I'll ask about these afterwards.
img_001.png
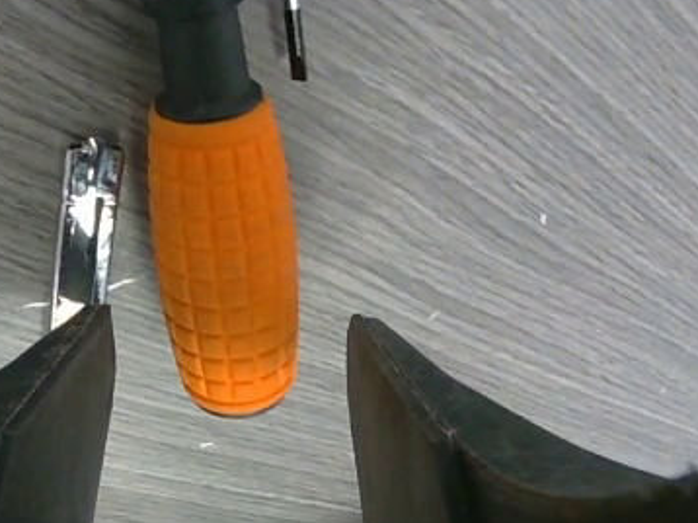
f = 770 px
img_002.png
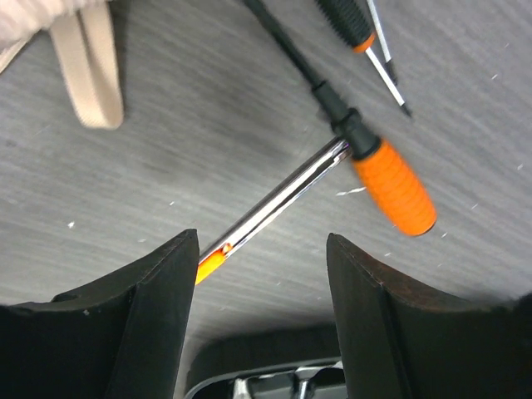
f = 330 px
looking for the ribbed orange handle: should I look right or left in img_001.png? left
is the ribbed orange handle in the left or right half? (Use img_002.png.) right
